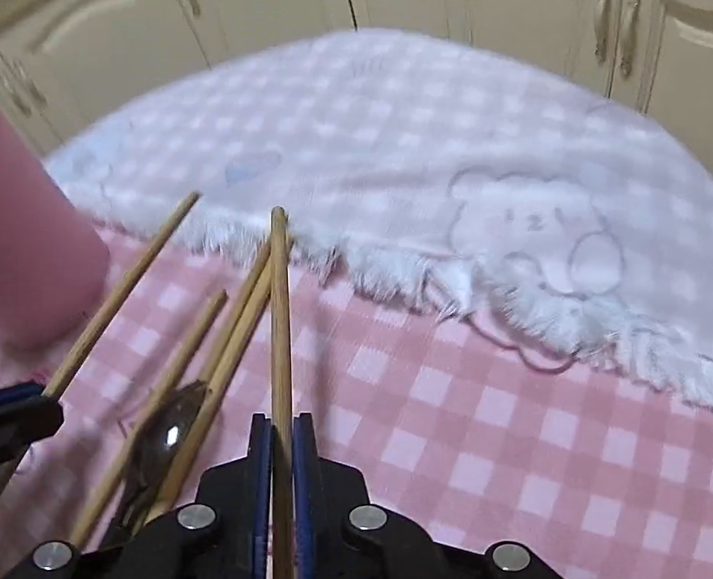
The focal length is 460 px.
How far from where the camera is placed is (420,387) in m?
0.160

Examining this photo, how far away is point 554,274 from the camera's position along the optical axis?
0.556 ft

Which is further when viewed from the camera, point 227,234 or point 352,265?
point 227,234

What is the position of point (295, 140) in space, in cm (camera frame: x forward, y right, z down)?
(24.7, -3.2, -8.3)

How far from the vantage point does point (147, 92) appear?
1.007 m

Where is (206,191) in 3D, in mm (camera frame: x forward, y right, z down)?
(233, -78, -53)

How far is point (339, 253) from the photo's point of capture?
7.55 inches

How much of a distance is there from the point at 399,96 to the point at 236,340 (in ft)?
0.564

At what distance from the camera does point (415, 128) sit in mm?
236

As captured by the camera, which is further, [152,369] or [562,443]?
[152,369]

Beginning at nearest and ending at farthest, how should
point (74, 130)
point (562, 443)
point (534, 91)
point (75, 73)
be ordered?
point (562, 443) → point (534, 91) → point (75, 73) → point (74, 130)

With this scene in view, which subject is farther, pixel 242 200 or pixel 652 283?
pixel 242 200

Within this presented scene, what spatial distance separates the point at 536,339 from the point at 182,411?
0.133 meters

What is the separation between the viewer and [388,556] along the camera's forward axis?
6.6cm

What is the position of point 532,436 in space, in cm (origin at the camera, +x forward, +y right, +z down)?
(14.3, 6.1, 4.8)

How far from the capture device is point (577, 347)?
15.4 centimetres

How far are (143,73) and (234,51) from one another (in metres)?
0.245

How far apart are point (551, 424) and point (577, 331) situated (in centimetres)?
3.5

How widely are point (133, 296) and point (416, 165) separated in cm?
15.1

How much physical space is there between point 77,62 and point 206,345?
1045mm

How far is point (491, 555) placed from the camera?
0.217 ft

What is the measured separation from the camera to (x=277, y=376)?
13.5 centimetres

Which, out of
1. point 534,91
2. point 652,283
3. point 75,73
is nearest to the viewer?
point 652,283
